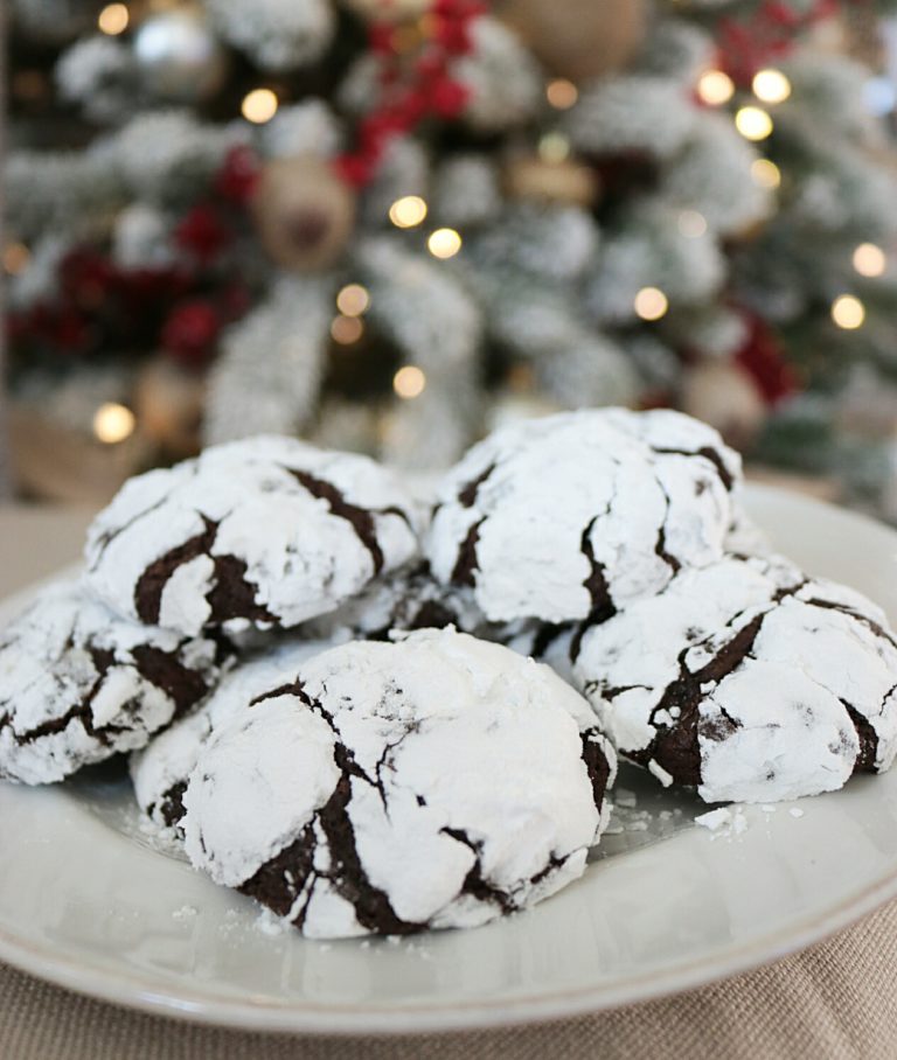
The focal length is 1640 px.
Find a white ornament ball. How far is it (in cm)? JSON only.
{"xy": [179, 56], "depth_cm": 100.3}
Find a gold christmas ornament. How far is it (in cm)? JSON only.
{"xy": [303, 213], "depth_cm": 100.2}
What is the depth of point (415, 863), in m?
0.581
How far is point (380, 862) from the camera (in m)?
0.584
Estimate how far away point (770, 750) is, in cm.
61.9
